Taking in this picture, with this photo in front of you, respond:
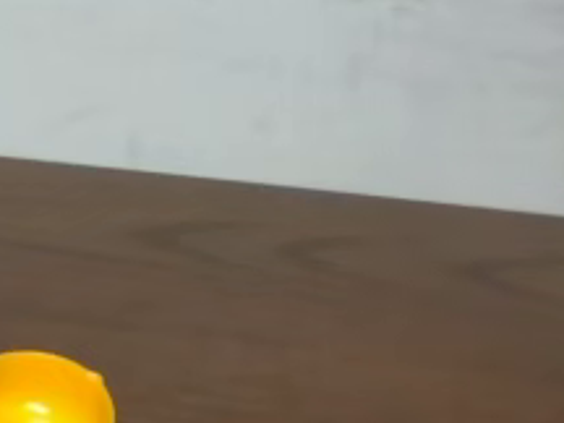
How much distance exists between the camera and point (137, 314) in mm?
437

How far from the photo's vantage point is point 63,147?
0.610 metres

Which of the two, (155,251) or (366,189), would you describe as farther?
(366,189)

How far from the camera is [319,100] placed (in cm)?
60.5

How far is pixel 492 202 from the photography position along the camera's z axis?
643 millimetres

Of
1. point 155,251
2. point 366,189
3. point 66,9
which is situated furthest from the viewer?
point 366,189

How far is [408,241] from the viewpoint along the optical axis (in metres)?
0.566

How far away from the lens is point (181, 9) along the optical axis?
1.886 ft

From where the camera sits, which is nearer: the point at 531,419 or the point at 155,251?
the point at 531,419

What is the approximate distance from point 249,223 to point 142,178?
0.308 feet

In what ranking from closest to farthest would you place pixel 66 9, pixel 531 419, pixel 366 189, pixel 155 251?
pixel 531 419, pixel 155 251, pixel 66 9, pixel 366 189

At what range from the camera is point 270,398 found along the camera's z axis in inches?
15.36

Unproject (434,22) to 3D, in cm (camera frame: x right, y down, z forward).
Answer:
(9.7, -12.2, 58.7)

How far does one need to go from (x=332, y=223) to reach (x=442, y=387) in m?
0.181

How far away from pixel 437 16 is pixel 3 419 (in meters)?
0.397

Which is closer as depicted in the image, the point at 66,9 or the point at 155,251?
the point at 155,251

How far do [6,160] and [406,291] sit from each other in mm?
296

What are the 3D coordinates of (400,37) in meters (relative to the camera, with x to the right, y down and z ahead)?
(0.076, -0.113, 0.590)

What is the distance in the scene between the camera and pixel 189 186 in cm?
59.8

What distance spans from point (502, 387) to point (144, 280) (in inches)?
7.75

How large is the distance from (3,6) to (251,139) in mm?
191

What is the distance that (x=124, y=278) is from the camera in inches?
18.51

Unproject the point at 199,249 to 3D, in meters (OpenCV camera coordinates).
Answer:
(-0.051, 0.024, 0.517)
